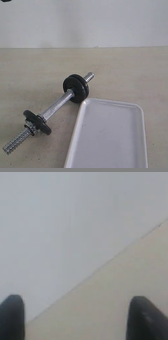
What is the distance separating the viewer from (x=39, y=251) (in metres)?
0.627

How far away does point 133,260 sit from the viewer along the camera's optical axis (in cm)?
88.7

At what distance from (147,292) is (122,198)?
23.4 cm

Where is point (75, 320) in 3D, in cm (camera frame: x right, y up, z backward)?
(-1.9, -14.0, -71.1)

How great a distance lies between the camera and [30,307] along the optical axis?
2.160ft

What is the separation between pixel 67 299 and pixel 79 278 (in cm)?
6.1

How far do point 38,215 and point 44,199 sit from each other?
0.102 ft

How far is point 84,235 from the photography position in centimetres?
71.8

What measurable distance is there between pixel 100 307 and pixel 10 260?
257 millimetres

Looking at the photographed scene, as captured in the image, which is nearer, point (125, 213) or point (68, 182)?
point (68, 182)

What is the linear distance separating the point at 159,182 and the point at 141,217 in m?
0.110

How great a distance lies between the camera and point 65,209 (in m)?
0.645

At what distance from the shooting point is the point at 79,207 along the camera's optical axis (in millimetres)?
678

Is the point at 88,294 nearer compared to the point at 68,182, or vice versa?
the point at 68,182

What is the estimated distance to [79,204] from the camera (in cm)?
67.4

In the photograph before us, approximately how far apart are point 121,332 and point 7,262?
0.890ft

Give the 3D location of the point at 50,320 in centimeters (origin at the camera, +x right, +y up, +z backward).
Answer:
(-7.4, -14.2, -72.0)

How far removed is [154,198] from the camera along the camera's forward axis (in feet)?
2.978

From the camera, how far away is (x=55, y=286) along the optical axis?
69.8 cm

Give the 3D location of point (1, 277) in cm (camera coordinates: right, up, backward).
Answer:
(-14.6, -3.7, -57.2)
